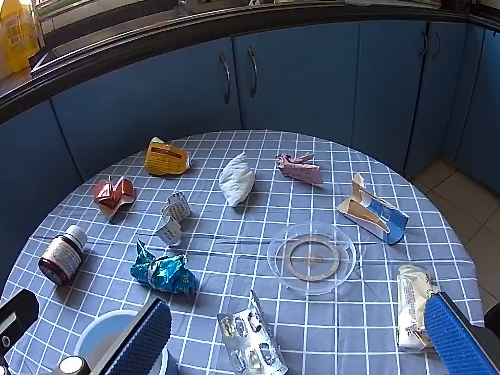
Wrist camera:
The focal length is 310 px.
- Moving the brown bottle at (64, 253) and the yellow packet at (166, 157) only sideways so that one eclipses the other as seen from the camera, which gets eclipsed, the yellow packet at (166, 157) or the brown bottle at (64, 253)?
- The yellow packet
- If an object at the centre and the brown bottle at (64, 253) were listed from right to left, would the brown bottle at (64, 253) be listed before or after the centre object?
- After
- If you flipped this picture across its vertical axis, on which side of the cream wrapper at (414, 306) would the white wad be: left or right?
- Right
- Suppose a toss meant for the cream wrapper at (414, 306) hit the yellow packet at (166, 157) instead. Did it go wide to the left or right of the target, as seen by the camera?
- Left
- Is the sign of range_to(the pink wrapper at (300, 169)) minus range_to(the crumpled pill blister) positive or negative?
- Positive
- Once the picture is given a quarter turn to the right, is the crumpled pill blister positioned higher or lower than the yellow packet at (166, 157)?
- Lower
